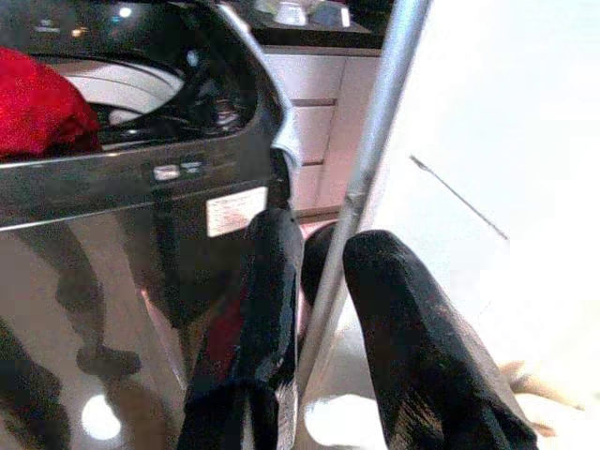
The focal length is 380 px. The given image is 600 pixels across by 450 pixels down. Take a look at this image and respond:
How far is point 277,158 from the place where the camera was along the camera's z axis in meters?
0.34

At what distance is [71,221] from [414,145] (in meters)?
0.27

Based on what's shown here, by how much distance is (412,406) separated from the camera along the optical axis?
0.200 feet

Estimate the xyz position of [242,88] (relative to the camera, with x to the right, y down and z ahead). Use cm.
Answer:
(-5.1, -12.2, 34.7)

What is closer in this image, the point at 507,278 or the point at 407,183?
the point at 507,278

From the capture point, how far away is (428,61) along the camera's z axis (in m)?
0.26

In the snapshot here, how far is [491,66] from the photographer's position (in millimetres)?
222

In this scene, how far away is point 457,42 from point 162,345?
0.41 m

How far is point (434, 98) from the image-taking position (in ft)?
0.86

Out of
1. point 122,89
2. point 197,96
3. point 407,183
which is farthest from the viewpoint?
point 122,89

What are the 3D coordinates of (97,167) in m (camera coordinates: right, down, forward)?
(-0.147, -0.040, 0.277)

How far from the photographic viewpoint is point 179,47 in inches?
18.55

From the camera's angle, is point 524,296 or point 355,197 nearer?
point 524,296

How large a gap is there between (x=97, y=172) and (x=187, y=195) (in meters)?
0.07

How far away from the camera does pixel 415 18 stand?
0.867 ft

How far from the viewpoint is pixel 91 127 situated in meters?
0.33

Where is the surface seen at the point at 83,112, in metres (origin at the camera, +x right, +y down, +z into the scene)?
(-0.185, -0.095, 0.325)

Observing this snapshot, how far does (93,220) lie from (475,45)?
29.9 cm

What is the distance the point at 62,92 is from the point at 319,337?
35.8 centimetres

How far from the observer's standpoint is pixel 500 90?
22.0cm

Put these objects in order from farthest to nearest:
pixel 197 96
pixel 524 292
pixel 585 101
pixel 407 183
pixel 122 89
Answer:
pixel 122 89 → pixel 197 96 → pixel 407 183 → pixel 524 292 → pixel 585 101

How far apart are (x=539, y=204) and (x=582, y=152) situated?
0.113 ft

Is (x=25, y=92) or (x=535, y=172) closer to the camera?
(x=535, y=172)
